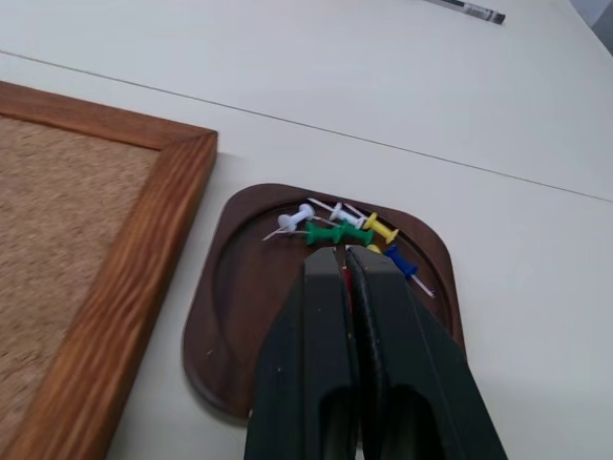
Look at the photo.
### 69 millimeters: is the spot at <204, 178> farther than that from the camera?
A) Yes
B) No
A

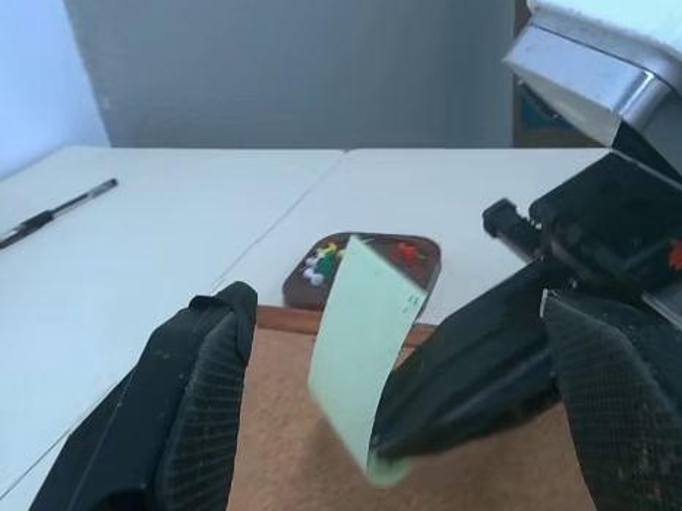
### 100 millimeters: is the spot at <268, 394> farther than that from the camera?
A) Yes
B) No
A

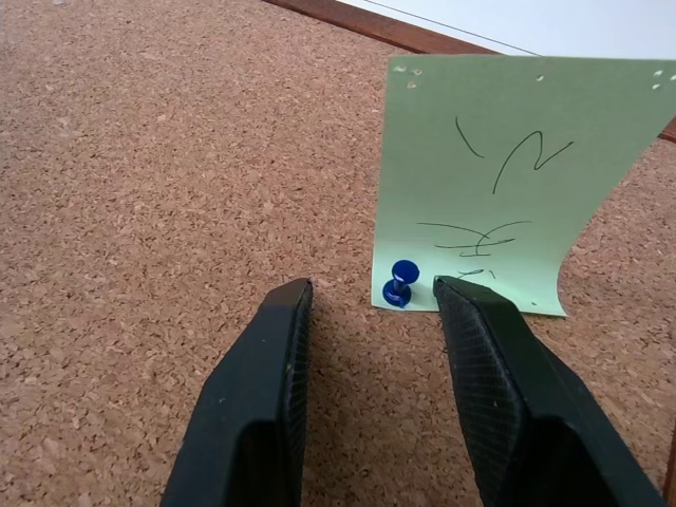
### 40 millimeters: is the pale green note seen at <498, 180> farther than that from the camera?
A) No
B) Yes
B

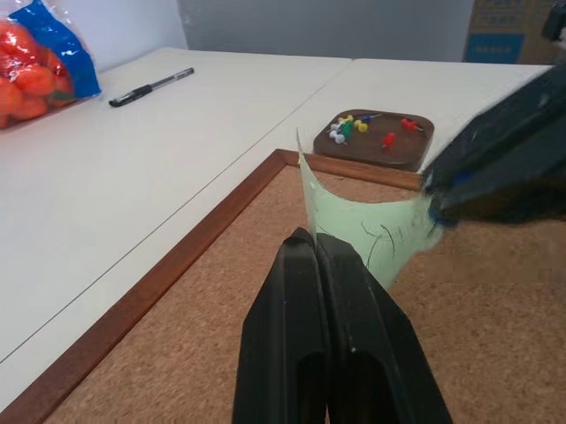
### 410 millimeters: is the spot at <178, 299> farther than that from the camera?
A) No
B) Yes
A

